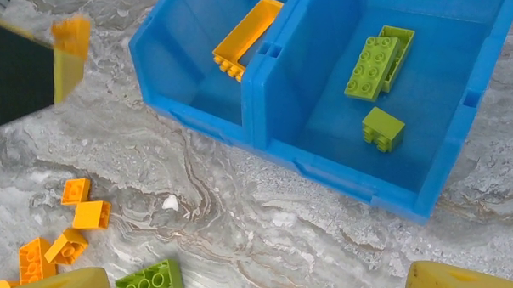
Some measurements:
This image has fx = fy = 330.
Measured horizontally, which is nearer the right border of the photo: the orange brick near (x=35, y=268) or the lime green brick near (x=382, y=128)? -> the lime green brick
To put a marker next to the orange frame-shaped lego near (x=257, y=21) on the side nearest the lime green brick near (x=382, y=128), should it go on the right or left of the orange frame-shaped lego near (x=257, y=21) in the photo? -> right
From the viewpoint of someone looking back toward the camera, is the orange brick near (x=35, y=268) on their right or left? -> right
Scanning this photo from bottom to top, which of the lime green brick near (x=382, y=128) or the orange frame-shaped lego near (x=257, y=21) do you reach last? -> the orange frame-shaped lego
